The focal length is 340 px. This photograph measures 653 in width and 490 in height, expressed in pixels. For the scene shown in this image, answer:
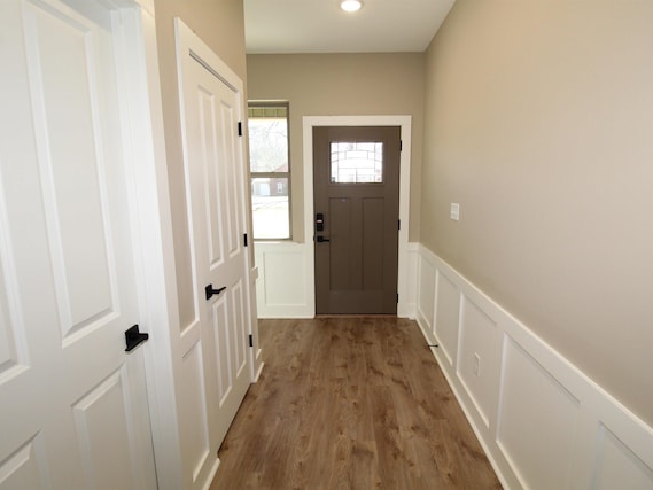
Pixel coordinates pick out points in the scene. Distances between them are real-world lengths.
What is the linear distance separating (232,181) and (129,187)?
934 millimetres

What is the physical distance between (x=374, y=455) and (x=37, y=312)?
5.66 ft

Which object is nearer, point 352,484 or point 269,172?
point 352,484

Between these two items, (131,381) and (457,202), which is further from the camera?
(457,202)

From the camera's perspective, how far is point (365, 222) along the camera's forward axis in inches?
143

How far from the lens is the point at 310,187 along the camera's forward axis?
11.7ft

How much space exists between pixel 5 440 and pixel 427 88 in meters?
3.64

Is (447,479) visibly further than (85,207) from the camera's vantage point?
Yes

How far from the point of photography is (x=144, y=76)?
46.3 inches

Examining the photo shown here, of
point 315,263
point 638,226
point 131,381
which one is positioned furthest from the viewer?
point 315,263

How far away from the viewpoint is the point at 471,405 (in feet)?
6.85

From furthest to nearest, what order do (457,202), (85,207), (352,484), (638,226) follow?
(457,202) > (352,484) > (85,207) > (638,226)

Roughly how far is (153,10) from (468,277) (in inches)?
83.0

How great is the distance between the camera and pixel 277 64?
3.46 meters

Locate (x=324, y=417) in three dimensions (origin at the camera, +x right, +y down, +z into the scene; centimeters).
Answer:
(-1, 112, 218)

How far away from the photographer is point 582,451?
109cm

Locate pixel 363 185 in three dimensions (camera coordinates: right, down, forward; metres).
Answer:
(0.40, -0.64, 3.58)

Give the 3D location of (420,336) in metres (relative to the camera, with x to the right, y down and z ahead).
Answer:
(0.94, 0.91, 3.30)

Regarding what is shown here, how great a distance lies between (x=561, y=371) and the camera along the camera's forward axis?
1189 mm

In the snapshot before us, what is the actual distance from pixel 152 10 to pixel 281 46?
2.34 meters

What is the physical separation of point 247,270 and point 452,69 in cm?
215

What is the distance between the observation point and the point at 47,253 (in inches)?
36.0

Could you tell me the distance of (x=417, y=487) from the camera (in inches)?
65.1
